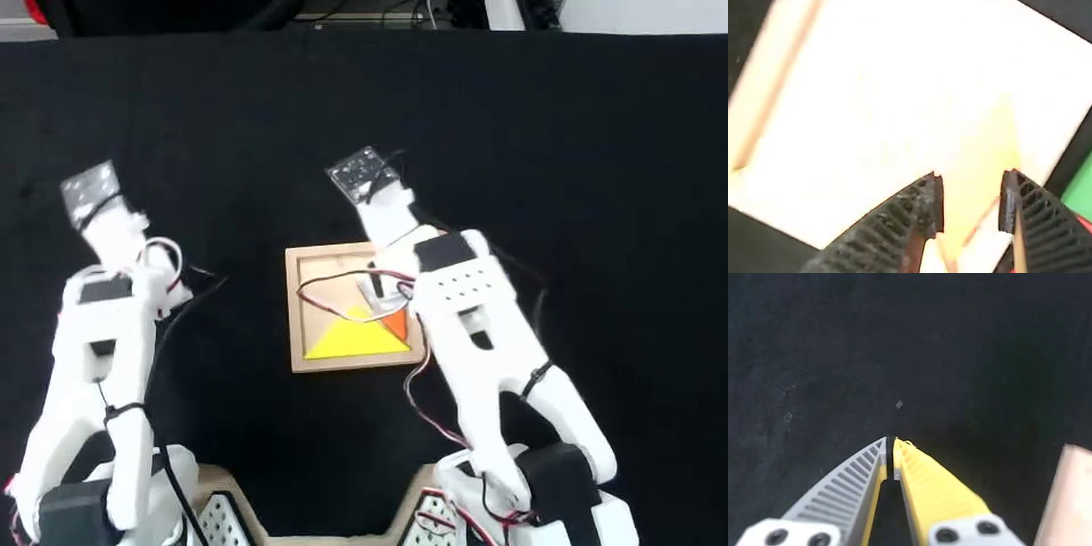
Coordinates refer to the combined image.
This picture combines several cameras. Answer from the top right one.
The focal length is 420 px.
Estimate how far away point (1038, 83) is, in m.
0.17
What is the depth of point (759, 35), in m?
0.16
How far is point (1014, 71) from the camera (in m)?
0.17
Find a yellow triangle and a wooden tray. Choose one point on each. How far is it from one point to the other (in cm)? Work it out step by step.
Yellow triangle: pixel (986, 147), depth ~ 17.1 cm
Wooden tray: pixel (912, 53), depth ~ 16.7 cm
Offset across the image ~ 4.7 cm
Depth offset = 17.1 - 16.7 = 0.4 cm
Straight-line distance = sqrt(offset across the image**2 + depth offset**2) = sqrt(4.7**2 + 0.4**2) = 4.7 cm
